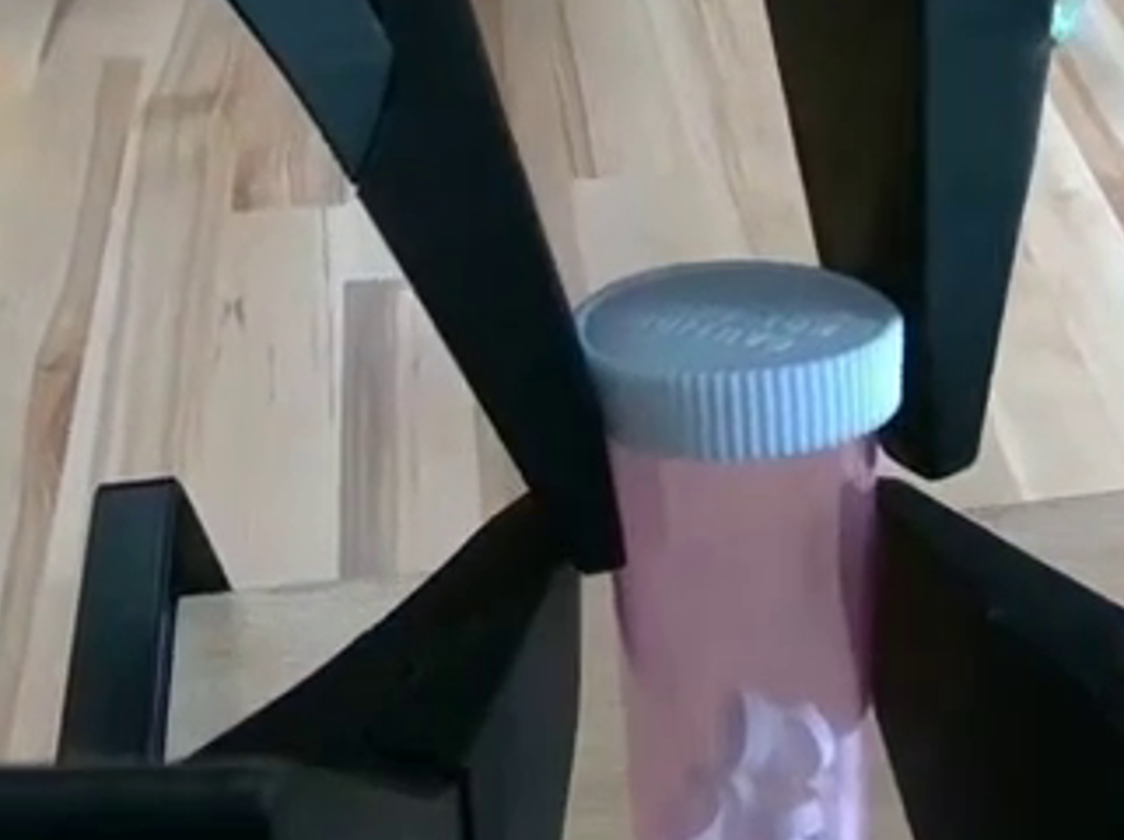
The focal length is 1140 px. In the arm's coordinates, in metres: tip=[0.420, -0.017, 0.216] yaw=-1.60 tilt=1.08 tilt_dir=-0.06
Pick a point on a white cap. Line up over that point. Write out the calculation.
White cap: pixel (747, 351)
Where the gripper would land: (734, 524)
Error right in the image ≈ -0.002 m
Error up in the image ≈ -0.001 m
Image right, in the arm's axes = (cos(yaw), sin(yaw)) = (cos(-1.60), sin(-1.60)) = (-0.029, -1.000)
Image up, in the arm's axes = (-sin(yaw), cos(yaw)) = (1.000, -0.029)
Move = error right × image right + error up × image up = -0.002 × (-0.029, -1.000) + (-0.001) × (1.000, -0.029) = (-0.001, 0.002) m
Goal = tip + move = (0.420, -0.017) + (-0.001, 0.002) = (0.419, -0.015) m
Length of the move = √((-0.001)² + 0.002²) = 0.002 m
Lined up before moving (within 0.02 m)? 0.002 < 0.02, so yes
